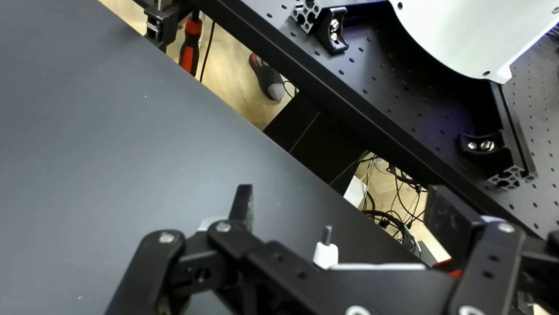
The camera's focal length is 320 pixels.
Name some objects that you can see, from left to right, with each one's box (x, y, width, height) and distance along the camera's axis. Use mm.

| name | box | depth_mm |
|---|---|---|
| red and black screwdriver | [179, 9, 24, 67] | 456 |
| black perforated metal board | [197, 0, 362, 238] | 332 |
| black clamp | [315, 7, 34, 47] | 323 |
| white plastic panel | [389, 0, 170, 84] | 336 |

